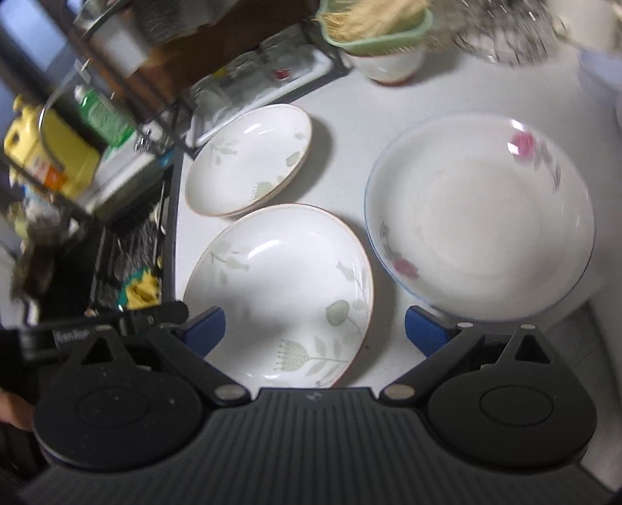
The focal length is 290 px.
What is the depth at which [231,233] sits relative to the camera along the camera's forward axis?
0.940ft

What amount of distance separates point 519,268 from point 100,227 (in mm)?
744

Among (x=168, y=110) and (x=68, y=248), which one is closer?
(x=168, y=110)

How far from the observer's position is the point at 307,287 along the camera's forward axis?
0.25m

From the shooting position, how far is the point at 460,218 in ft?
0.75

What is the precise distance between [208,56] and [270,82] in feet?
0.39

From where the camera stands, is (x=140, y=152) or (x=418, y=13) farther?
(x=140, y=152)

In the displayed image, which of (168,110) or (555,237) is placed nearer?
(555,237)

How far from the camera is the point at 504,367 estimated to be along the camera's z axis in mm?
56

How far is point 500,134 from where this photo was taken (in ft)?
0.73

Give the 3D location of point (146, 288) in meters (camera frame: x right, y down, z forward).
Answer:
(-0.291, 0.087, 0.430)

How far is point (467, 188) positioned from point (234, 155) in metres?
0.31

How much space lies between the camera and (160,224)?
43.4 centimetres

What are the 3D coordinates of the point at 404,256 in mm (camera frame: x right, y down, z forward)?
(72, 15, 225)

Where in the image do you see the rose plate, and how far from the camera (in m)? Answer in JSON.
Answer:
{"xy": [482, 214], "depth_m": 0.221}

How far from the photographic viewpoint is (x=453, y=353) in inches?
2.71

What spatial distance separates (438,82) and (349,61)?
0.17 m

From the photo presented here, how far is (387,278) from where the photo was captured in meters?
0.23
